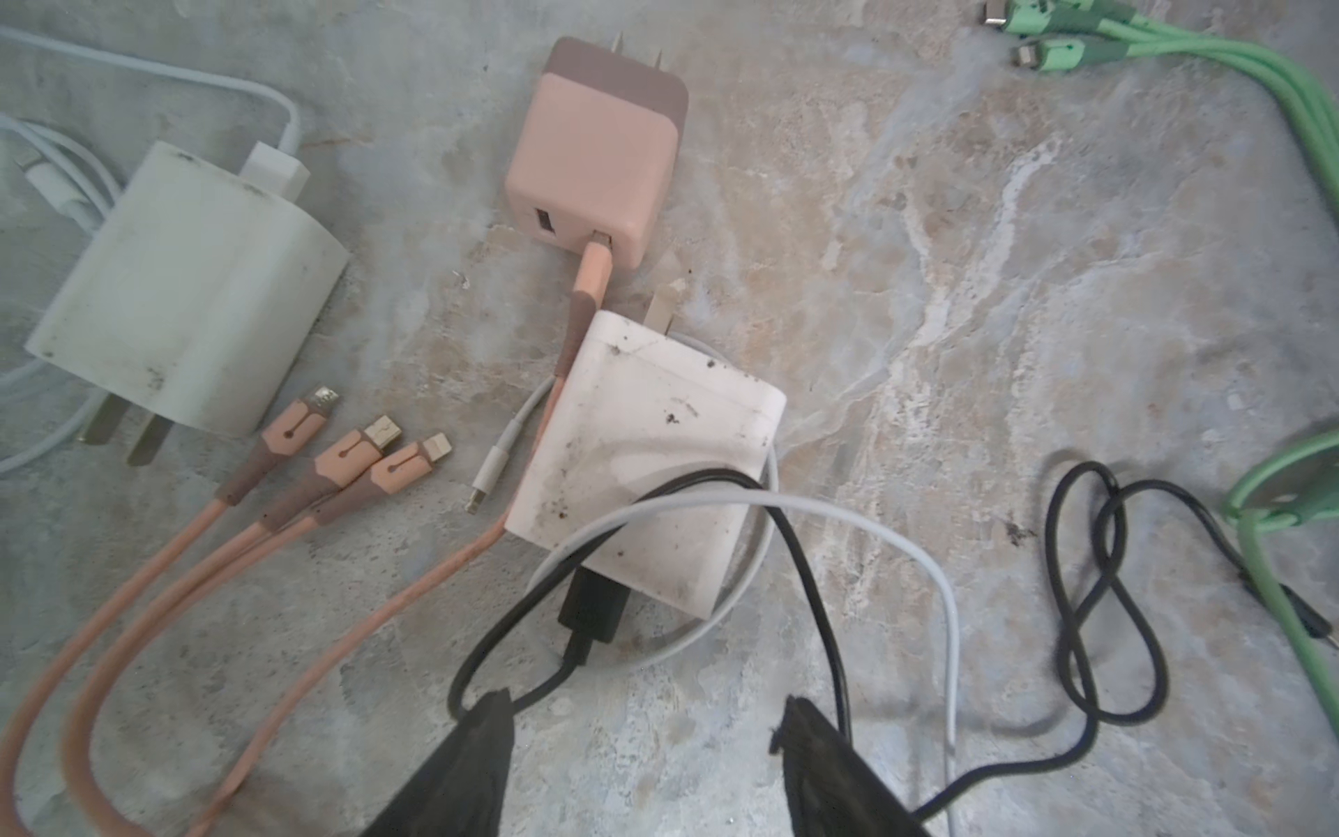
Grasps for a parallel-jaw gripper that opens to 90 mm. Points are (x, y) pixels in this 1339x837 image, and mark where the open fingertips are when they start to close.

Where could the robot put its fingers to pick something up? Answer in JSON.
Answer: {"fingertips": [[731, 342], [732, 647]]}

